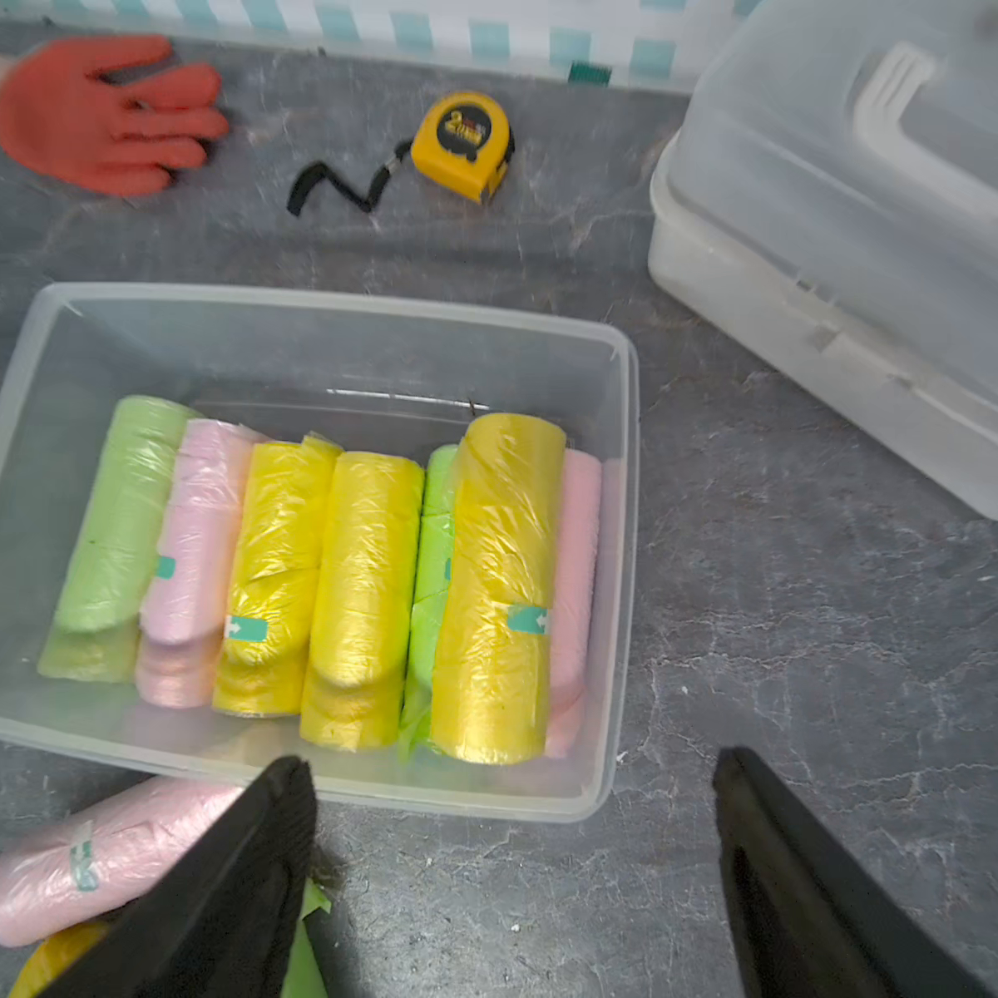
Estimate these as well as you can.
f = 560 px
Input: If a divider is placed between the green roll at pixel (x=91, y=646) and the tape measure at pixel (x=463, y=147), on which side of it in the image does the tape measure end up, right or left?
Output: Right
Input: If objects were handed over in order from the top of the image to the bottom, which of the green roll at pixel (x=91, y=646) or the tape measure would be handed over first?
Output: The tape measure
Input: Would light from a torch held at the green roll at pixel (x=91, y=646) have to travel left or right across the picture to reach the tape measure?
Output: Right
